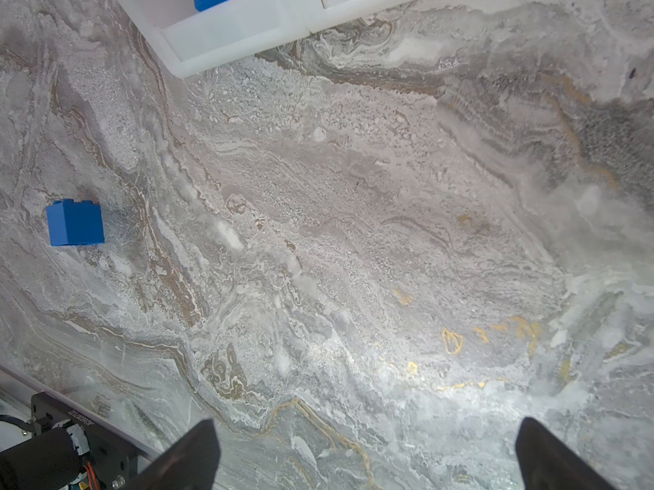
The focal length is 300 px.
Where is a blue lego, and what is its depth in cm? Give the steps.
Pixel: (75, 223)
Edges: (72, 200), (77, 244)
Apparent size = √((77 - 72)² + (244 - 200)²) = 44 px
Actual size ≈ 4.3 cm
Distance from the camera = focal length × actual size / apparent size = 300 × 4.3 / 44 = 29.3 cm
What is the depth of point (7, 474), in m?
0.301
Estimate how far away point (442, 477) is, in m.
0.211
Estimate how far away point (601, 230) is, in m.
0.167
